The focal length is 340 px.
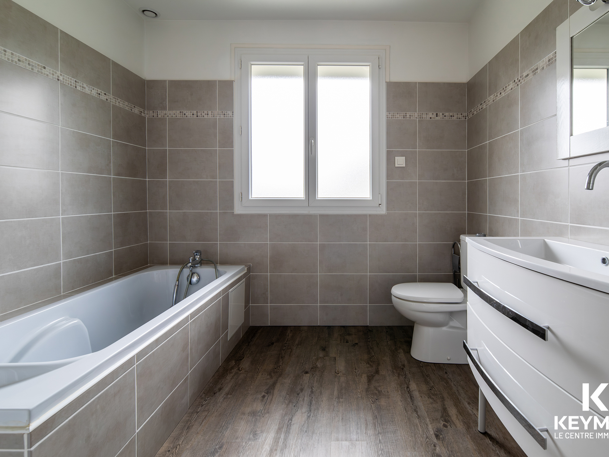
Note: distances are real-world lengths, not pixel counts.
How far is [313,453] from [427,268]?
1727 mm

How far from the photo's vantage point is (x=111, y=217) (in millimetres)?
2336

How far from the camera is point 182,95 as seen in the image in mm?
2691

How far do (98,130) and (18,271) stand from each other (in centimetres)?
99

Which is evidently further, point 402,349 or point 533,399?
point 402,349

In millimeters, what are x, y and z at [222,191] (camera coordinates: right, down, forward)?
(-651, -292, 2707)

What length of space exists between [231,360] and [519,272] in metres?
1.77

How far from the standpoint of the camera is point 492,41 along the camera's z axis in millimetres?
2190

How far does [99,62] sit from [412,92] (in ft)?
7.19

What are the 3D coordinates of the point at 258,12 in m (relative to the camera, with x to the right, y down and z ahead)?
(-0.34, -1.60, 2.52)

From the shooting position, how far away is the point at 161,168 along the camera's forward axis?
273cm

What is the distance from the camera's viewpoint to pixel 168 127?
2.71m

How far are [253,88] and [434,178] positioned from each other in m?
1.60

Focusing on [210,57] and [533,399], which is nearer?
[533,399]

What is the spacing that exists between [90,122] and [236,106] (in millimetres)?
1005

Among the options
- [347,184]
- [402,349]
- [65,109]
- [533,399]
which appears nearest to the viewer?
[533,399]

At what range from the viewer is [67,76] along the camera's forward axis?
1943 millimetres

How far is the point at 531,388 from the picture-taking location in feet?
3.02

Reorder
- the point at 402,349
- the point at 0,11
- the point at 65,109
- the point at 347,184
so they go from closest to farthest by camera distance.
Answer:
the point at 0,11, the point at 65,109, the point at 402,349, the point at 347,184

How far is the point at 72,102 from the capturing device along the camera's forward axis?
6.48 feet

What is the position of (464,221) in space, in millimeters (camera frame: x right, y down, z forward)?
(1276, -57, 2639)

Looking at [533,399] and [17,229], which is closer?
[533,399]

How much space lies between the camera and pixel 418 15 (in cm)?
250
